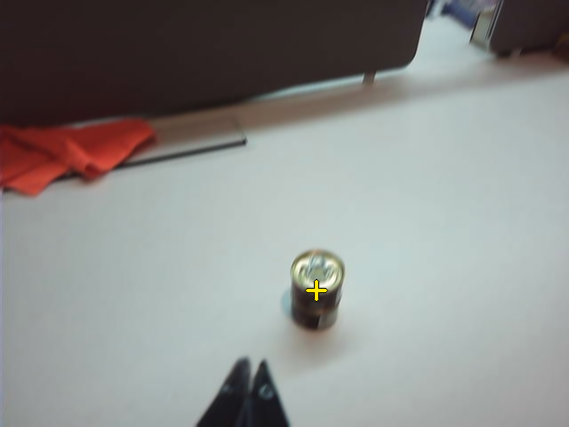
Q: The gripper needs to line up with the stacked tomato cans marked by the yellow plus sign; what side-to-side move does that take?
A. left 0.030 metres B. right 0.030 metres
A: B.
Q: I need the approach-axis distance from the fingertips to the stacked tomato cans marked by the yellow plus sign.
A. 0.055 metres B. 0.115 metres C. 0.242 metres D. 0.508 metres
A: C.
